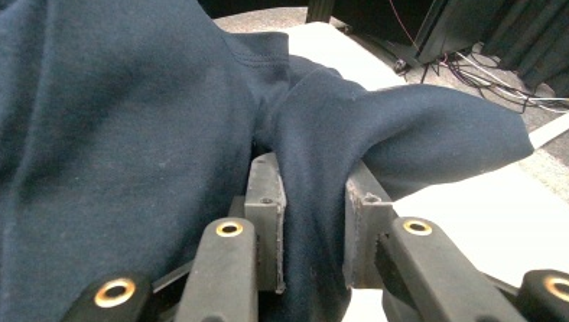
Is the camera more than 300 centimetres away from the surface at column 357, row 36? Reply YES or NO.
NO.
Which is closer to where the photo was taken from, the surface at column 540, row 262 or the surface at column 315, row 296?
The surface at column 315, row 296.
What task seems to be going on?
Handling a garment, perhaps folding it
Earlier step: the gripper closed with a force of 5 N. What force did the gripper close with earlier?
The gripper closed with a force of 5 N.
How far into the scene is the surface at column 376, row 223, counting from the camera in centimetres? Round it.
7 centimetres.
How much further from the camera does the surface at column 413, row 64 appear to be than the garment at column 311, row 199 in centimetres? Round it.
146 centimetres.
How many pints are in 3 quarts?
There are 6 pints in 3 quarts.
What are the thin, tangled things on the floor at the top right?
They are cables.
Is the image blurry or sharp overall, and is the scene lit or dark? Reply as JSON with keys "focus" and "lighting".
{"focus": "fairly sharp", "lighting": "lit"}
